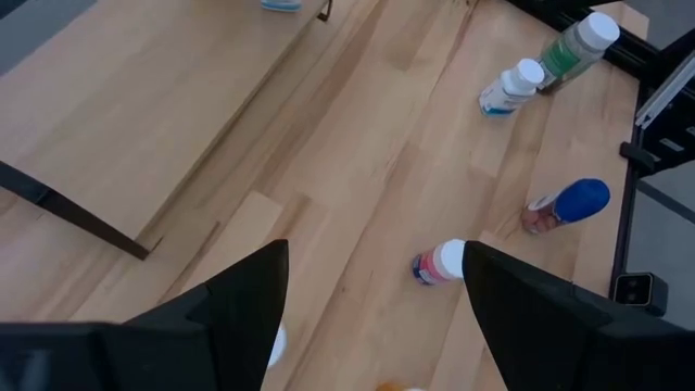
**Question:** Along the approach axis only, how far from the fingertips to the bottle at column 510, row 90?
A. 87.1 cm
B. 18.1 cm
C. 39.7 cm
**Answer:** C. 39.7 cm

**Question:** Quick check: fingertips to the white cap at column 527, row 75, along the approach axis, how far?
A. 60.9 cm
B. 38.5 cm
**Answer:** B. 38.5 cm

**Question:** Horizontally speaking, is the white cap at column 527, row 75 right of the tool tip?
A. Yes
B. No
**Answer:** A. Yes

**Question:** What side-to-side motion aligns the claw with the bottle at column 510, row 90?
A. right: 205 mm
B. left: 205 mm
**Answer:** A. right: 205 mm

